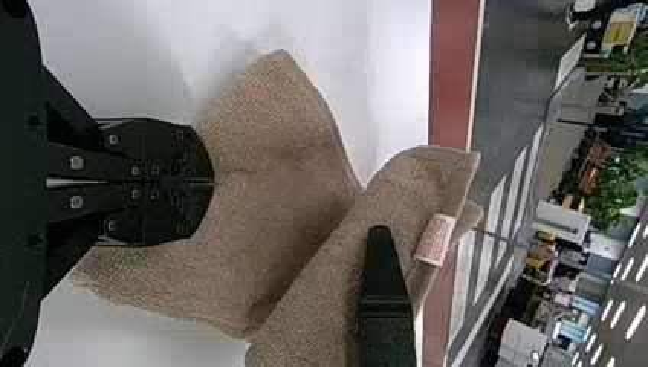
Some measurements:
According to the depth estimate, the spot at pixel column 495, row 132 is 11.9 feet from the camera.
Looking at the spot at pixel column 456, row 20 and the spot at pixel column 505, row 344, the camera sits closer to the spot at pixel column 456, row 20.
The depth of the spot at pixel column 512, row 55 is 11.0 feet.
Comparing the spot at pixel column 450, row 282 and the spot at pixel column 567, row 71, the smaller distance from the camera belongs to the spot at pixel column 450, row 282.
